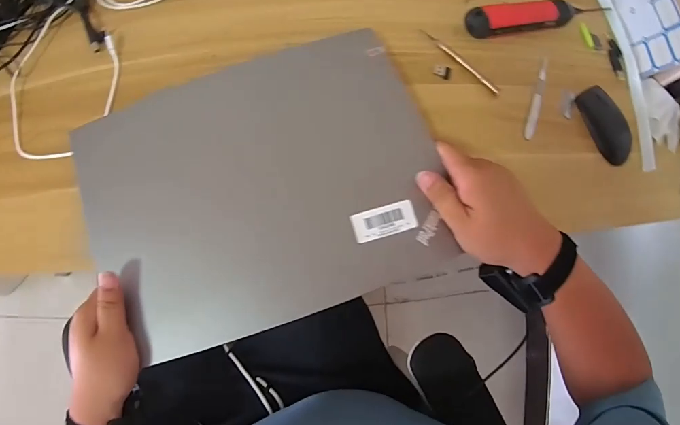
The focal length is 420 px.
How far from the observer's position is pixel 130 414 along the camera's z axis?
0.312 m

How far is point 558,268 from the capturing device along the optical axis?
33.6 cm

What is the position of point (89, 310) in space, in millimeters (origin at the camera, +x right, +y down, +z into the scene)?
(-206, 83, 299)

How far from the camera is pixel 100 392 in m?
0.278

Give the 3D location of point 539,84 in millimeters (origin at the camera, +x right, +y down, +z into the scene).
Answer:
(247, -151, 449)

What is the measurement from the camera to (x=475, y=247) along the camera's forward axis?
349 mm

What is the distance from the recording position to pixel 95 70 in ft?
1.310

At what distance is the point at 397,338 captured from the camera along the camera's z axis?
1.071 m

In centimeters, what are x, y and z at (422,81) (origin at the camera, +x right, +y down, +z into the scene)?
(9.3, -13.9, 43.2)

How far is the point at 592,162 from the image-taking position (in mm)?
436

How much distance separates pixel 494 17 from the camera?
0.418 m

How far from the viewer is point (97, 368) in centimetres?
28.0
